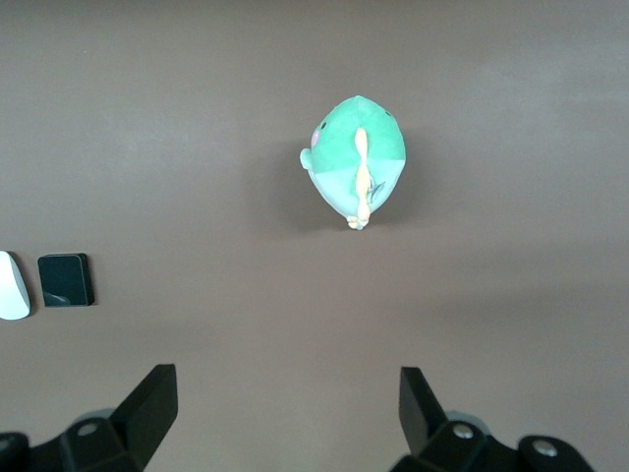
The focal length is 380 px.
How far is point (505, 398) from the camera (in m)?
0.60
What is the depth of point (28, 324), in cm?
62.2
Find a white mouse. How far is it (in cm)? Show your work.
Pixel: (14, 295)
Edge pixels: (15, 263), (15, 319)
Size in pixels = 319 − 263 = 56 px
Real size ≈ 9.2 cm
Depth = focal length × real size / size in pixels = 380 × 9.2 / 56 = 62.4 cm
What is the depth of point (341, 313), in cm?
59.6
